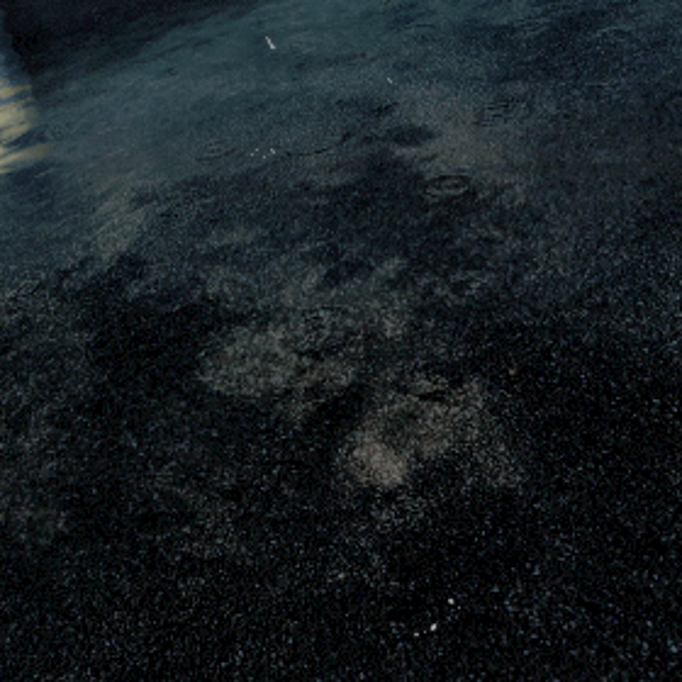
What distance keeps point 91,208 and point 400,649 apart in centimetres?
267

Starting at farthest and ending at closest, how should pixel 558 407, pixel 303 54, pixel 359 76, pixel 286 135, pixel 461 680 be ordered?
pixel 303 54 > pixel 359 76 > pixel 286 135 > pixel 558 407 > pixel 461 680

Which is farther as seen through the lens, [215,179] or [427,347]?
[215,179]

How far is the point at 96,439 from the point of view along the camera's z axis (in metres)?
2.21

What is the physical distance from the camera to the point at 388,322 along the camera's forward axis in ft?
8.09

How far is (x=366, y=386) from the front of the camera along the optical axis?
2.24 m

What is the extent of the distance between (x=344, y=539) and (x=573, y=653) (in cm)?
52

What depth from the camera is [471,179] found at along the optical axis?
123 inches

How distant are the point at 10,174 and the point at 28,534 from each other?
2811 mm

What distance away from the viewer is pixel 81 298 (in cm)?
290

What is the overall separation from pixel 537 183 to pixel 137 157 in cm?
201

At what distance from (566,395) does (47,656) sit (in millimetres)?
1411

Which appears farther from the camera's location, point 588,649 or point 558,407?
point 558,407

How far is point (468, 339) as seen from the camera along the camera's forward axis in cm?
234

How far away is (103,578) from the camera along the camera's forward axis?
1.79m

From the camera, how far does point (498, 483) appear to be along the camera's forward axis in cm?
190

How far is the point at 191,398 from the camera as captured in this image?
231 centimetres

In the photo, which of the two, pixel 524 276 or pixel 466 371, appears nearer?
pixel 466 371

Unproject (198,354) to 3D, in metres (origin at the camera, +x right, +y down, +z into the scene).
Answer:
(-0.47, 0.05, 2.48)

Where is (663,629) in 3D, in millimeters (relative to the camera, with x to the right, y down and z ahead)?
(577, 540, 1563)

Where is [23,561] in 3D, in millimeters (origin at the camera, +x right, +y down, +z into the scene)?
(-821, 570, 1865)

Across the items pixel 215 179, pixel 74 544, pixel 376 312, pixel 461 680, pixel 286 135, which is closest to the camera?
pixel 461 680

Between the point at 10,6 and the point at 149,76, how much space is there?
449 cm
